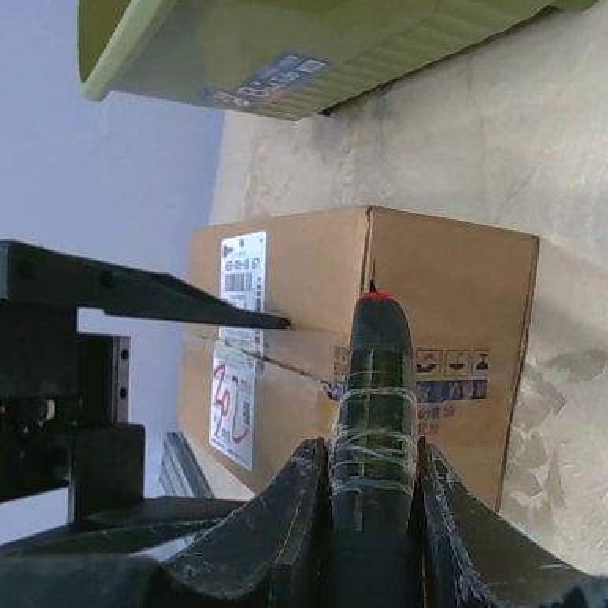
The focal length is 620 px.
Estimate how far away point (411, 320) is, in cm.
25.3
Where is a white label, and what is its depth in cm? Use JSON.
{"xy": [233, 369], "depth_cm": 35.9}
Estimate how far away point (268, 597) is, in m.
0.068
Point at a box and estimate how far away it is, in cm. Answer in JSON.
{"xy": [259, 392], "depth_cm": 32.5}
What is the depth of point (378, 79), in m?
0.352
